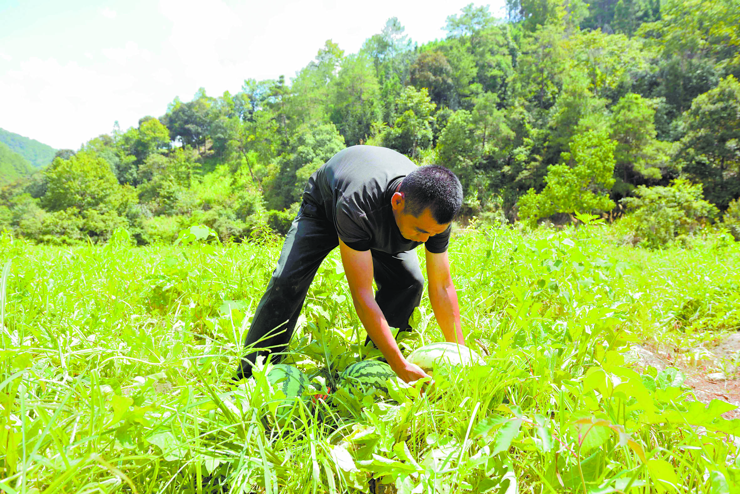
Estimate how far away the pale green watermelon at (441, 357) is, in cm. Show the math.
Endpoints: (407, 360), (475, 352)
Actual size: about 32.2 cm
Apparent size = sqrt((475 - 407)^2 + (360 - 352)^2) = 68 px
Focal length: about 370 px
Distance = focal length * actual size / apparent size = 370 * 32.2 / 68 = 175.2 cm
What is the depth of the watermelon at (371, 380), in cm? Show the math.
Endpoints: (339, 377), (395, 377)
Actual size: about 25.2 cm
Apparent size = 395 - 339 = 56 px
Distance = focal length * actual size / apparent size = 370 * 25.2 / 56 = 166.5 cm
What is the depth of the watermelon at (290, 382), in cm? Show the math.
Endpoints: (272, 368), (302, 391)
Actual size: about 16.7 cm
Apparent size = sqrt((302 - 272)^2 + (391 - 368)^2) = 38 px
Distance = focal length * actual size / apparent size = 370 * 16.7 / 38 = 162.6 cm
